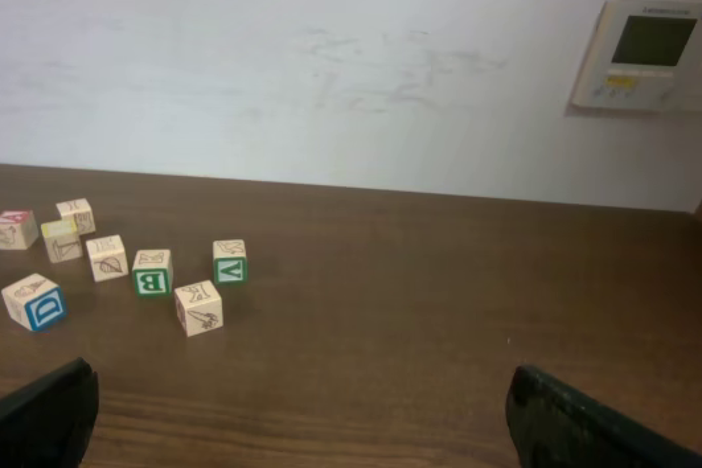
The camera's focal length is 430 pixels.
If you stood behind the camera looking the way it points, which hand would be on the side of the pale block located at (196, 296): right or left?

left

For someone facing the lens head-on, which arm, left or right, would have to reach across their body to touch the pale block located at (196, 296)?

left

